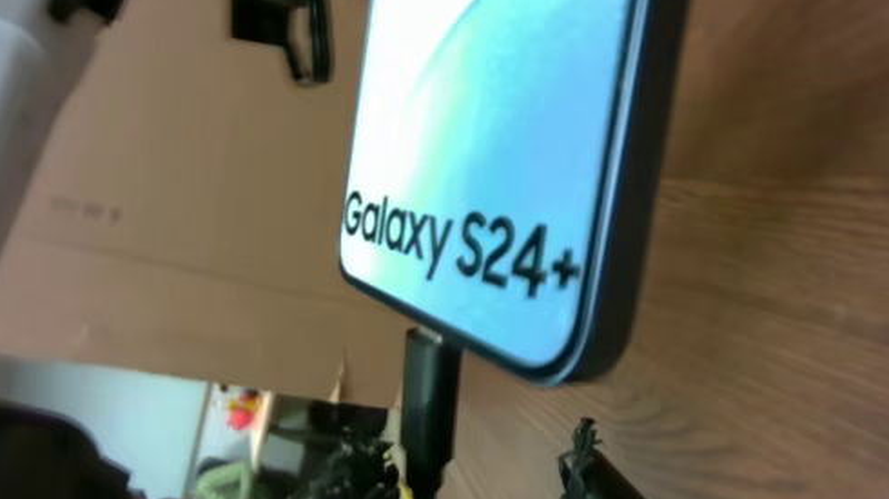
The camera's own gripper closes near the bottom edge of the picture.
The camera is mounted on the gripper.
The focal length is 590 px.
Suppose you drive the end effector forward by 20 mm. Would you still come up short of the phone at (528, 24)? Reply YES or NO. NO
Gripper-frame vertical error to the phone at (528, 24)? up: 67 mm
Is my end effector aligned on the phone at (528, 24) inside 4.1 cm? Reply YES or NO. NO
